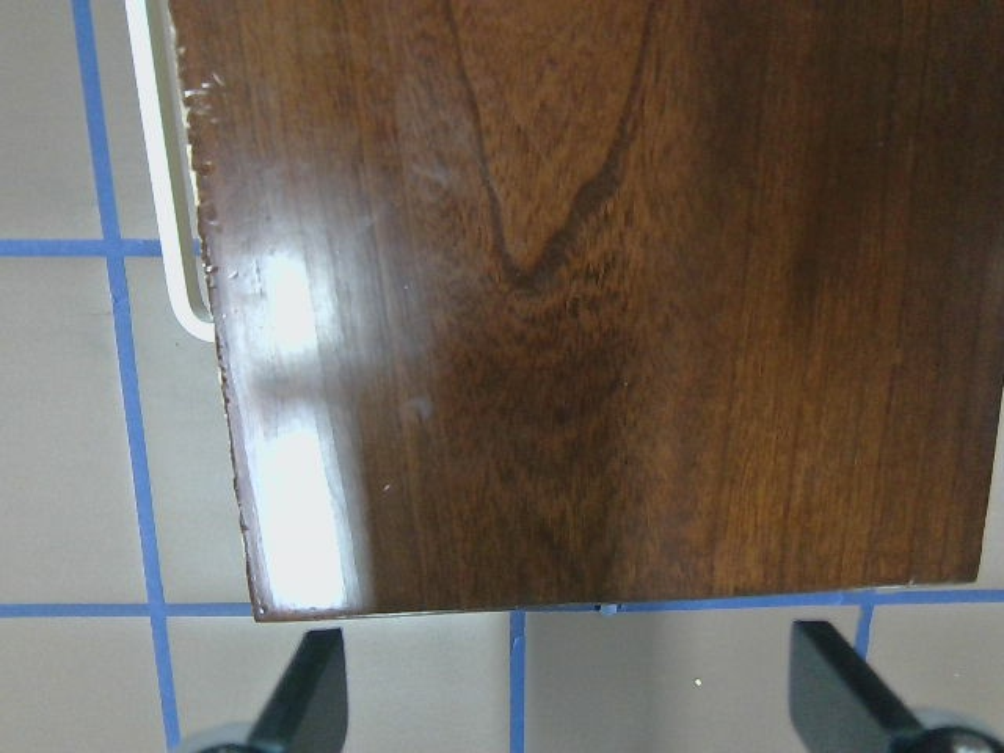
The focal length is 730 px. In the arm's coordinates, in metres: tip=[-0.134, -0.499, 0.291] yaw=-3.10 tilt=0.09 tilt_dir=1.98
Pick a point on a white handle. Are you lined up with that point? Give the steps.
White handle: at (148, 35)
Spot straight below the gripper: (535, 493)
Gap right in the picture ≈ -0.145 m
Gap up in the picture ≈ 0.168 m
Picture right, in the arm's axes = (cos(yaw), sin(yaw)) = (cos(-3.10), sin(-3.10)) = (-0.999, -0.042)
Picture up, in the arm's axes = (-sin(yaw), cos(yaw)) = (0.042, -0.999)
Move = gap right * picture right + gap up * picture up = -0.145 * (-0.999, -0.042) + 0.168 * (0.042, -0.999) = (0.152, -0.162) m
Goal = tip + move = (-0.134, -0.499) + (0.152, -0.162) = (0.018, -0.661) m
Length of the move = sqrt(0.152^2 + (-0.162)^2) = 0.222 m
Lined up (within 0.02 m)? 0.222 >= 0.02, so no
